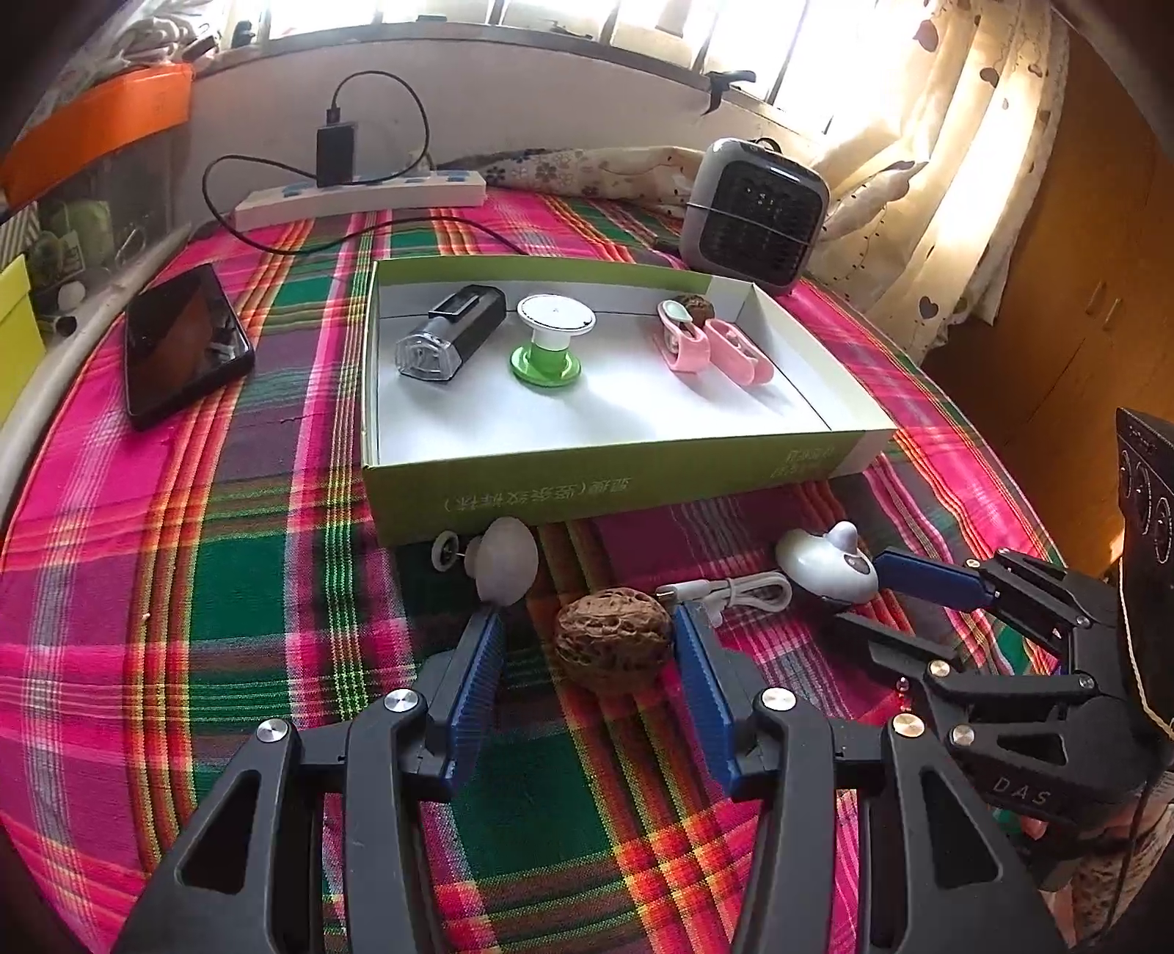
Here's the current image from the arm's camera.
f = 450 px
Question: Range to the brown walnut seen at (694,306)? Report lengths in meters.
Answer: The camera is 0.247 m from the brown walnut seen at (694,306).

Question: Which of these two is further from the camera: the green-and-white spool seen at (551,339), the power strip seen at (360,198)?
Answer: The power strip is deeper.

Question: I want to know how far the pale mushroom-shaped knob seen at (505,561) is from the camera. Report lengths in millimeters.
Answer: Approximately 119 mm.

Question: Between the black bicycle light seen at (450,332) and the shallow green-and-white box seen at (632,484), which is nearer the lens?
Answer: I'd say the shallow green-and-white box.

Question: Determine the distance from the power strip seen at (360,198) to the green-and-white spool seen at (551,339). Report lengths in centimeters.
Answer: They're about 32.0 cm apart.

